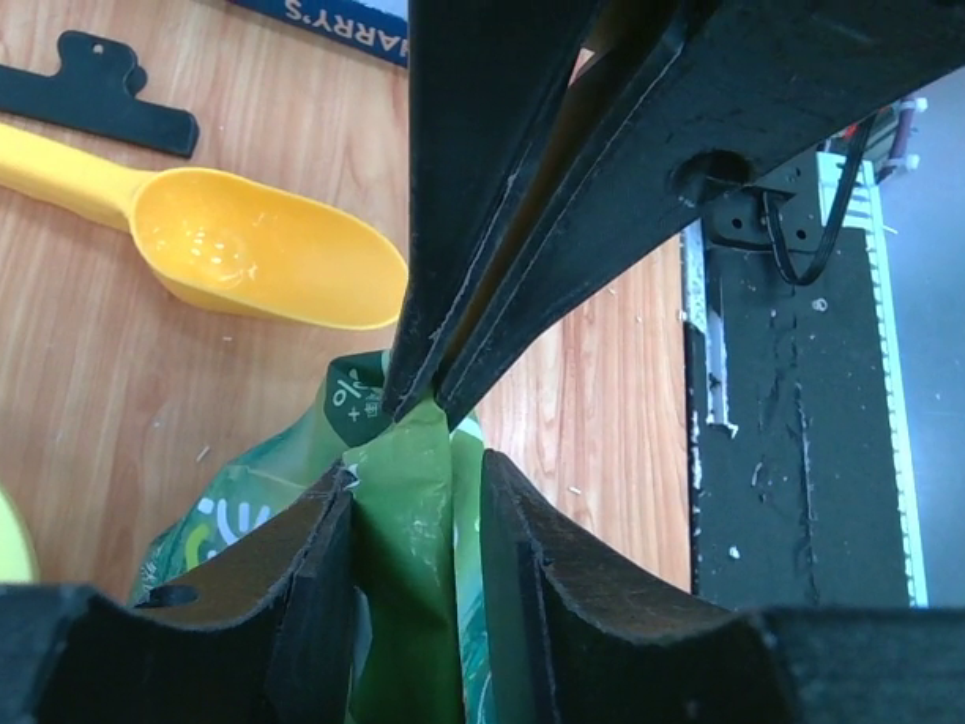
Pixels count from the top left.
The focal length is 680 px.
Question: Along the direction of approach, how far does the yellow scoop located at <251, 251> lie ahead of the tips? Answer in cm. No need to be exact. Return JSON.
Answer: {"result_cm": 16}

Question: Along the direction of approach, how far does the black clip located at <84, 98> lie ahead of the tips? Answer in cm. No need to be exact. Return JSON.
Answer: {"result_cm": 23}

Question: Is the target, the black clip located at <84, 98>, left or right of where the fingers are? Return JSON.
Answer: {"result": "left"}

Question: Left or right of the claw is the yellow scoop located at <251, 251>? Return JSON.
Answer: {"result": "left"}

